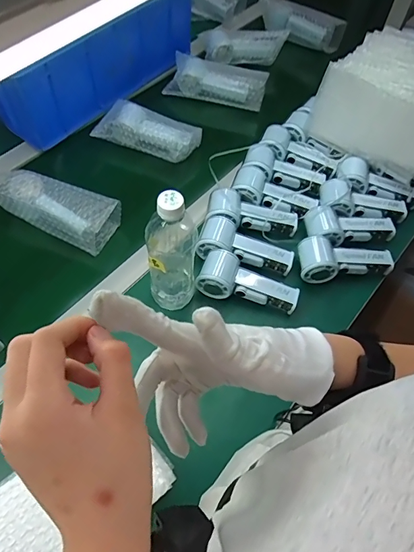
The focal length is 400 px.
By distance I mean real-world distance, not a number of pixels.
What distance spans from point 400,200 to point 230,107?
40.9 centimetres

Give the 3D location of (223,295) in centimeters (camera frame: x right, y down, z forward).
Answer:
(2.5, 3.0, 61.8)

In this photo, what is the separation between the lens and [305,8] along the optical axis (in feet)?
3.242

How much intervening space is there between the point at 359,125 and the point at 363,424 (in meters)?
0.662

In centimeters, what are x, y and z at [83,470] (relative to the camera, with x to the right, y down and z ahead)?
(-5.7, 9.1, 18.9)

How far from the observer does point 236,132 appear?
0.939 metres

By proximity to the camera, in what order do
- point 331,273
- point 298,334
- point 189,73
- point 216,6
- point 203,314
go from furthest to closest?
1. point 216,6
2. point 189,73
3. point 331,273
4. point 298,334
5. point 203,314

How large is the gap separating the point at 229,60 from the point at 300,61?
8.17 inches

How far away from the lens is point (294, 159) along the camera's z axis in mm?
760

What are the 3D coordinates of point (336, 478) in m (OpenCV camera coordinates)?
(0.058, 0.090, 0.179)

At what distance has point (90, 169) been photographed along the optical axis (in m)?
0.822

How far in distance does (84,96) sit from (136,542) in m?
0.792

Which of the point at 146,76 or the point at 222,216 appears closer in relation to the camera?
the point at 222,216

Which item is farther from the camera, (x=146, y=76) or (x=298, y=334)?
(x=146, y=76)

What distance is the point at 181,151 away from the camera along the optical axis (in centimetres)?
75.5

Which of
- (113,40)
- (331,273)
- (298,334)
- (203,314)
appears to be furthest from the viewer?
(113,40)

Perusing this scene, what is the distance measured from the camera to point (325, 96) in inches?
29.22

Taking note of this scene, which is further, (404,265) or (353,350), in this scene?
(404,265)

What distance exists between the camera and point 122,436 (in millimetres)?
201

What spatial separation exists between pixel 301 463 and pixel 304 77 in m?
1.057

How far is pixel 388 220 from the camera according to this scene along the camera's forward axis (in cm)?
69.3

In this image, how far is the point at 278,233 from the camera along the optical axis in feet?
2.322

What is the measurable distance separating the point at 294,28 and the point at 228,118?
1.079 ft
